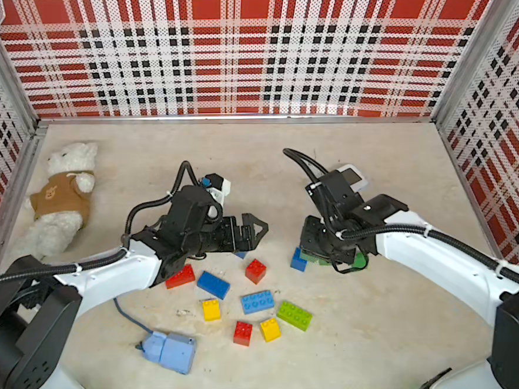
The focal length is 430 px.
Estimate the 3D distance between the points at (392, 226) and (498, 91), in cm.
66.7
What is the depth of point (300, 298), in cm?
90.5
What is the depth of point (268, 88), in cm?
122.7
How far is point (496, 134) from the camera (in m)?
1.032
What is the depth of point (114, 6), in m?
1.007
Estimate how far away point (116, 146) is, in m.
1.192
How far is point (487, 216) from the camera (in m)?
1.070
